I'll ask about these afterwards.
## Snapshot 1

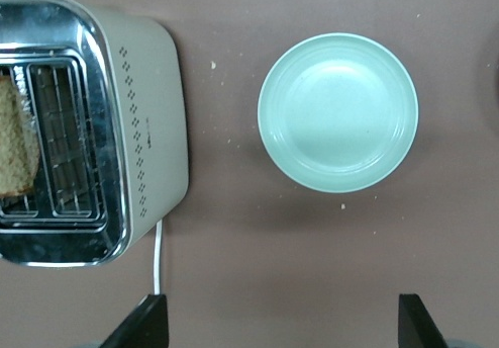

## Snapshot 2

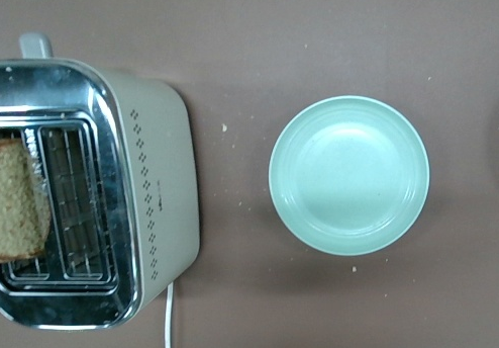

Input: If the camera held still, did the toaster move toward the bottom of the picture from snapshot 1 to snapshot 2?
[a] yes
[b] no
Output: [a]
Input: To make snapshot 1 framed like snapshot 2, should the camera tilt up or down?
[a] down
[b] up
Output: [b]
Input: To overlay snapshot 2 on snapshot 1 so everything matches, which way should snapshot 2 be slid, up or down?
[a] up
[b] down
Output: [a]
